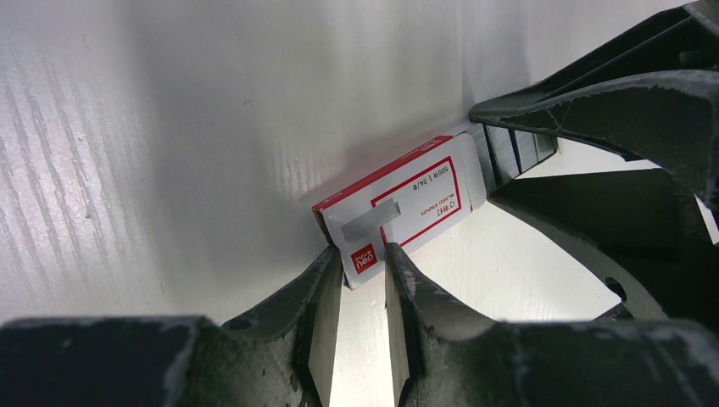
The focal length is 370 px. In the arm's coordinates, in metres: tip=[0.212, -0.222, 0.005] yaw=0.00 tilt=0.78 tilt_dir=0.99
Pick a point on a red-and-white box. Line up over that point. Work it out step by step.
Red-and-white box: pixel (415, 197)
Where the gripper would land: (360, 250)
Gap right in the picture ≈ 0.023 m
Gap up in the picture ≈ 0.021 m
Picture right, in the arm's axes = (cos(yaw), sin(yaw)) = (cos(0.00), sin(0.00)) = (1.000, 0.000)
Picture up, in the arm's axes = (-sin(yaw), cos(yaw)) = (0.000, 1.000)
Move = gap right × picture right + gap up × picture up = 0.023 × (1.000, 0.000) + 0.021 × (0.000, 1.000) = (0.023, 0.021) m
New position = tip + move = (0.212, -0.222) + (0.023, 0.021) = (0.235, -0.201) m
Distance to move = √(0.023² + 0.021²) = 0.031 m
Lined up before the move (within 0.02 m)? 0.031 ≥ 0.02, so no
